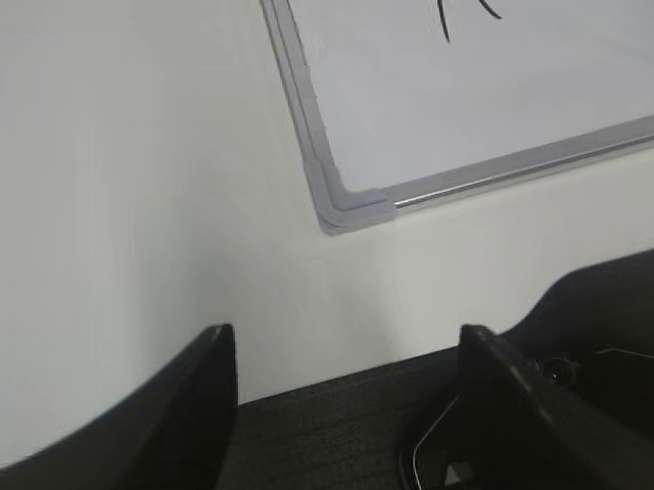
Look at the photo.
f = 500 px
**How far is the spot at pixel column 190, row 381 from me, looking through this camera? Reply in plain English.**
0.091 m, roughly.

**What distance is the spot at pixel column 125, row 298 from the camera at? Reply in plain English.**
Estimated at 0.320 m.

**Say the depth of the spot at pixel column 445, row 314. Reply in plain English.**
It's 0.306 m away.

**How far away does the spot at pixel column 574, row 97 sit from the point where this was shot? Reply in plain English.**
Approximately 0.325 m.

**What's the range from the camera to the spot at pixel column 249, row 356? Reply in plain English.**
Close to 0.306 m.

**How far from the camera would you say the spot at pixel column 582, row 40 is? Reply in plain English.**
Around 0.334 m.

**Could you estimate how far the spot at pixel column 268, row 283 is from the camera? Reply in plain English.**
It's 0.316 m away.

